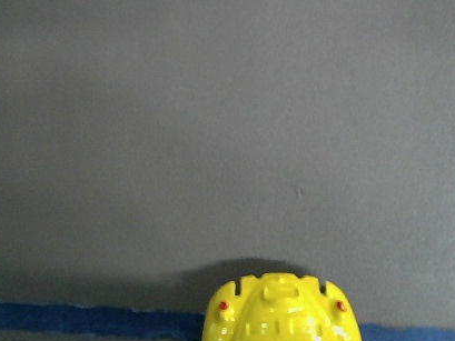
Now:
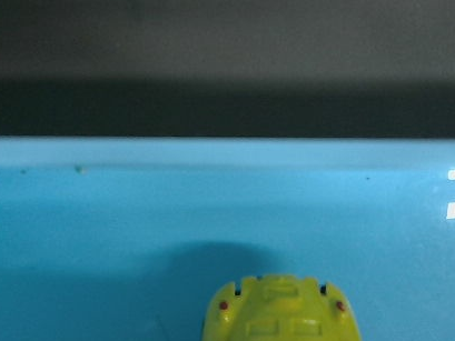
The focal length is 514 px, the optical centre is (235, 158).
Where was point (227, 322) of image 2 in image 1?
moved
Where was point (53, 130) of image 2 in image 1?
out of view
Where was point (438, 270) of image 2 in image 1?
out of view
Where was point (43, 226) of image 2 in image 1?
out of view
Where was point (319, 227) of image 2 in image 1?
out of view
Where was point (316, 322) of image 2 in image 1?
moved
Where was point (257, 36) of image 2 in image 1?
out of view
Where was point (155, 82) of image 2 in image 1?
out of view
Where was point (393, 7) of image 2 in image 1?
out of view
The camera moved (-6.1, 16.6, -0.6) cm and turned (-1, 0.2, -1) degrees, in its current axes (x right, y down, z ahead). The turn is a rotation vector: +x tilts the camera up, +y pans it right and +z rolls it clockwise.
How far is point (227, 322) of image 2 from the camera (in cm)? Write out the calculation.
In image 1: it moved, so can't triangulate
Depth ≈ 14.1 cm
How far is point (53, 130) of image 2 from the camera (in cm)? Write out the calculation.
In image 1: out of view, so can't triangulate
Depth ≈ 17.9 cm
